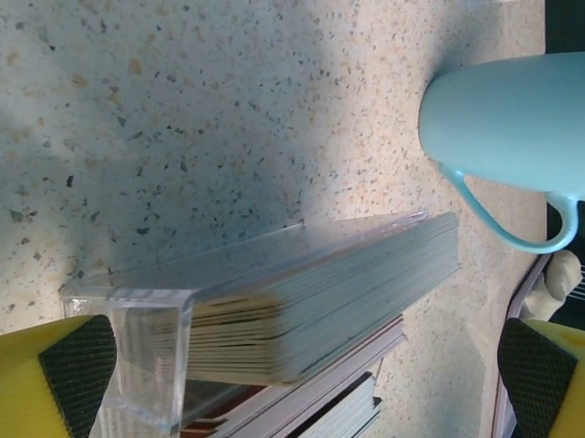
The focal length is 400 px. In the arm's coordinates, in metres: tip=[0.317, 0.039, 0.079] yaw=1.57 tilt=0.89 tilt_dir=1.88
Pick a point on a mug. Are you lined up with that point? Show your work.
Mug: pixel (531, 121)
Going straight down, the gripper lands at: (170, 269)
Gap right in the image ~ 0.177 m
Gap up in the image ~ 0.042 m
Image right, in the arm's axes = (cos(yaw), sin(yaw)) = (cos(1.57), sin(1.57)) = (0.001, 1.000)
Image up, in the arm's axes = (-sin(yaw), cos(yaw)) = (-1.000, 0.001)
Move = gap right * image right + gap up * image up = 0.177 * (0.001, 1.000) + 0.042 * (-1.000, 0.001) = (-0.042, 0.177) m
New position = tip + move = (0.317, 0.039) + (-0.042, 0.177) = (0.275, 0.216) m
Distance to move = sqrt((-0.042)**2 + 0.177**2) = 0.182 m
Lined up (within 0.02 m)? 0.182 >= 0.02, so no
